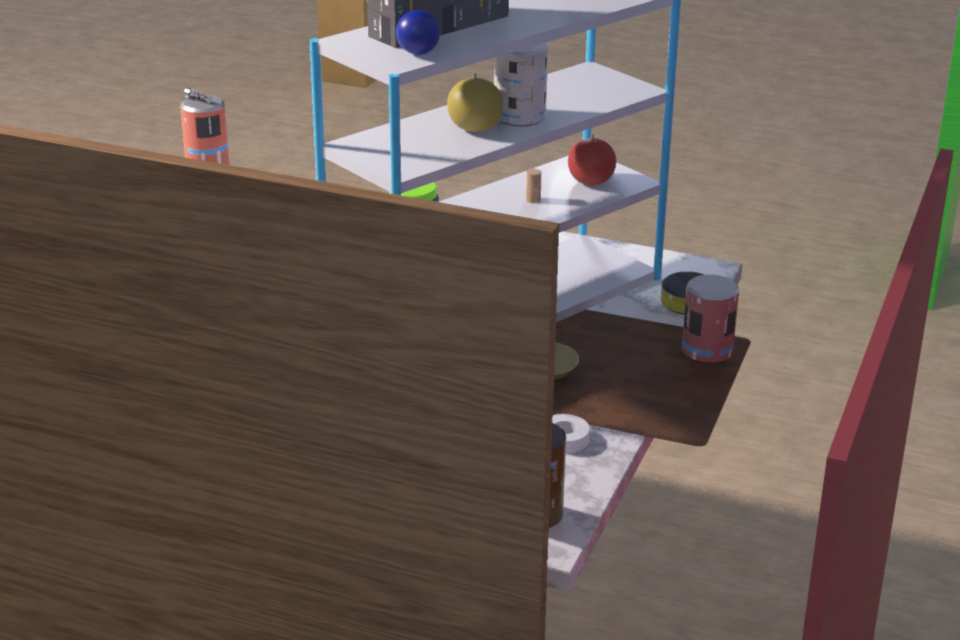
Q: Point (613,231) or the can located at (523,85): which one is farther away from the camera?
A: Point (613,231), it's more distant.
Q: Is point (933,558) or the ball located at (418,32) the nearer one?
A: That would be the ball located at (418,32).
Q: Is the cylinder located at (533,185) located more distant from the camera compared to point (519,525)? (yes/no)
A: Yes
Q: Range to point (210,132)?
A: Maybe 2.40 m.
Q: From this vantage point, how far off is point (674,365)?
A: It's about 2.29 m away.
